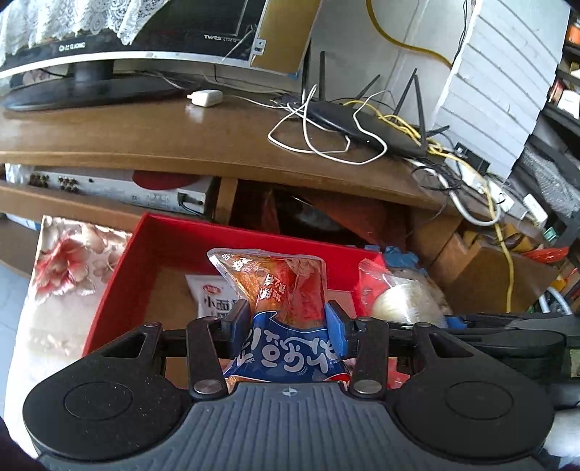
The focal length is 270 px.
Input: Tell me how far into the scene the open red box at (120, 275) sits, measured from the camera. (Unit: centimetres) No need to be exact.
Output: It's about 20 centimetres away.
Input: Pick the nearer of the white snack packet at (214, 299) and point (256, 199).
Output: the white snack packet at (214, 299)
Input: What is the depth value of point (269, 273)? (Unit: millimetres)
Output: Looks like 147 millimetres.
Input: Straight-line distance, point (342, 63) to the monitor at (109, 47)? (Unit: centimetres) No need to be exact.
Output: Just about 52 centimetres.
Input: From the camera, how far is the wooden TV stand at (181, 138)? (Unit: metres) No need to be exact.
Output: 0.28 metres, roughly.
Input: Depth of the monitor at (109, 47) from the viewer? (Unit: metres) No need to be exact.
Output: Somewhere near 0.31 metres.
